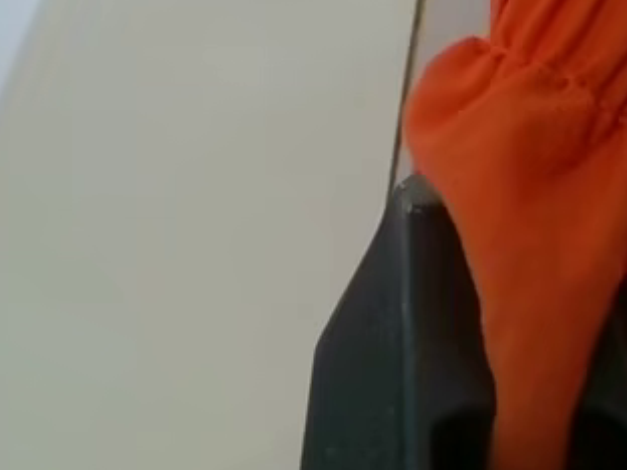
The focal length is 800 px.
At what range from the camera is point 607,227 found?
0.203 ft

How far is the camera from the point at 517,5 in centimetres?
6.7

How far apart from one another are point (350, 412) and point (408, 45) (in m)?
0.32

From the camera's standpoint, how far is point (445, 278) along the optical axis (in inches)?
2.52

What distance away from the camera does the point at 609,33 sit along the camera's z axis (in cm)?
6.3

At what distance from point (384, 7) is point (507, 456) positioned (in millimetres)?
344

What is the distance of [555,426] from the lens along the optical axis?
60 millimetres

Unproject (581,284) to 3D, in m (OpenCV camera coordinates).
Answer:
(0.021, 0.004, 0.061)

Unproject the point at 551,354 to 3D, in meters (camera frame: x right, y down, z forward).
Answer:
(0.018, 0.009, 0.060)

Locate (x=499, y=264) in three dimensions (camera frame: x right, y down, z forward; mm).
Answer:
(15, 2, 62)

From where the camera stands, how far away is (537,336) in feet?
0.20

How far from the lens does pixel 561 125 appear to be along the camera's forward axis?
0.06 metres

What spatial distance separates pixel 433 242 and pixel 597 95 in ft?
0.06

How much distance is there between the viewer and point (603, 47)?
0.209ft

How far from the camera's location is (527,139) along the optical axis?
6.2 centimetres
